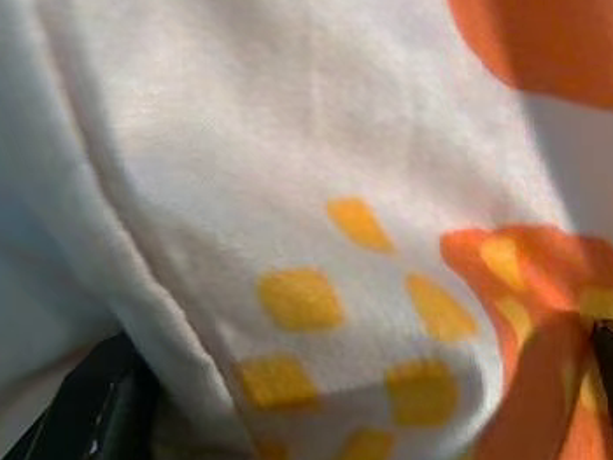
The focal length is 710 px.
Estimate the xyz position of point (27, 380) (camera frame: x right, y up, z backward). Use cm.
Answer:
(-3.6, -1.9, -9.3)

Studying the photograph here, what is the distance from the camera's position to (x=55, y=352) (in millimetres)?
91

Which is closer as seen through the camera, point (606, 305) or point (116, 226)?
point (116, 226)

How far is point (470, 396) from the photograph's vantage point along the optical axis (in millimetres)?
79

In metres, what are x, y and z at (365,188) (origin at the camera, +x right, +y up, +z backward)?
(0.007, 0.005, -0.088)

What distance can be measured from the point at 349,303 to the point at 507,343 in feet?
0.086

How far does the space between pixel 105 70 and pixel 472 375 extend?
0.050 metres

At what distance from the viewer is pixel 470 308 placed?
0.087m

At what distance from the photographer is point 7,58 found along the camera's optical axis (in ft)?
0.208

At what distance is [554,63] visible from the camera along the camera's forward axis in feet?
0.337

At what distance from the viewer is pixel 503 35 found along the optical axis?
0.331ft

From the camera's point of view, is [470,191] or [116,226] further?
[470,191]

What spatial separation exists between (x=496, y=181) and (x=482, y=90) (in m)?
0.013

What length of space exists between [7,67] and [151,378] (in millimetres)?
38

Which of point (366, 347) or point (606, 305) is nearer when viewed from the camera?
point (366, 347)

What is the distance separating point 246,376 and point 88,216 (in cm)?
2.4

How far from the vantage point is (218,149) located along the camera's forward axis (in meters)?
0.075

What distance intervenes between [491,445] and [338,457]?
0.020 metres

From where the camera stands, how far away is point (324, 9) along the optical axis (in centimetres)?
8.3

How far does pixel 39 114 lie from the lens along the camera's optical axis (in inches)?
2.53

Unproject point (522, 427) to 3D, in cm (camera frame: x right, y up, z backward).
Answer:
(2.8, -2.6, -9.1)
